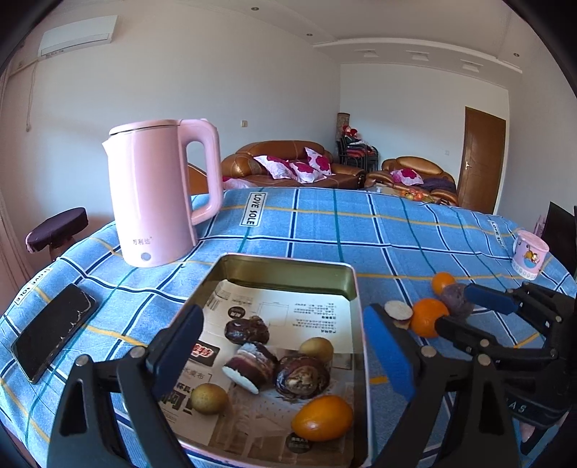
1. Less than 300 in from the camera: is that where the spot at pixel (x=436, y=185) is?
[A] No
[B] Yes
[B] Yes
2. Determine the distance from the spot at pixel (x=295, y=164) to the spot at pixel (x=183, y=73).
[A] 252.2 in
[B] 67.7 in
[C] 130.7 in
[B] 67.7 in
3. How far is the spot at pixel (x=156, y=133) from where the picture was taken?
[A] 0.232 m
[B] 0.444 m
[A] 0.232 m
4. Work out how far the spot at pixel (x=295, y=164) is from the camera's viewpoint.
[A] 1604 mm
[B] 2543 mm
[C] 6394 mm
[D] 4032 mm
[B] 2543 mm
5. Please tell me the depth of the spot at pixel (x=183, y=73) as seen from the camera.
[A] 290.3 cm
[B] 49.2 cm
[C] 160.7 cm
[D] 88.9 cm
[C] 160.7 cm
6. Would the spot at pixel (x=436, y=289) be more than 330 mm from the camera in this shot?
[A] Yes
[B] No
[B] No
